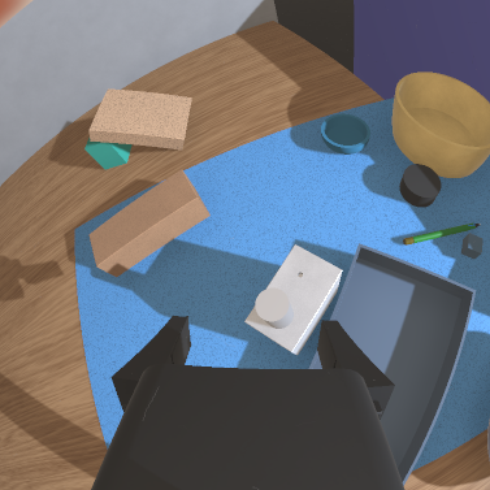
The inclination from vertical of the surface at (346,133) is 89 degrees.
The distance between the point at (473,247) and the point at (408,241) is 7.6cm.
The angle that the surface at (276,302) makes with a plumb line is 90 degrees.
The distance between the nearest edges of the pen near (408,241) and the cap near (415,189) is 3.3cm.
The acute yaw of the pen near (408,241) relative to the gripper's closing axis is 11 degrees.
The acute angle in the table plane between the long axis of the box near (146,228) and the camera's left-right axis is 28 degrees.
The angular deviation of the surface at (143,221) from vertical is 90 degrees.
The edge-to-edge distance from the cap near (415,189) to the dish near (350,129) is 5.9cm.
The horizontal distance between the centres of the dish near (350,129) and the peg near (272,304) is 24.7cm.
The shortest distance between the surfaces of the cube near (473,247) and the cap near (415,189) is 5.5cm.
